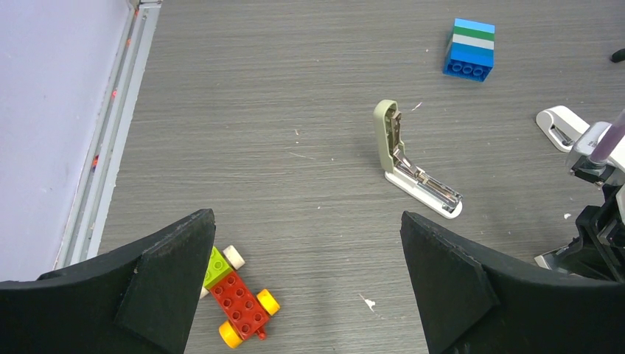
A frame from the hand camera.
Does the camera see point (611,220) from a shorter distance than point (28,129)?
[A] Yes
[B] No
A
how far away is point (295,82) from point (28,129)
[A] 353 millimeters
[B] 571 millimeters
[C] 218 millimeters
A
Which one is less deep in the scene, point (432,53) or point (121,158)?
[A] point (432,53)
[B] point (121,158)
B
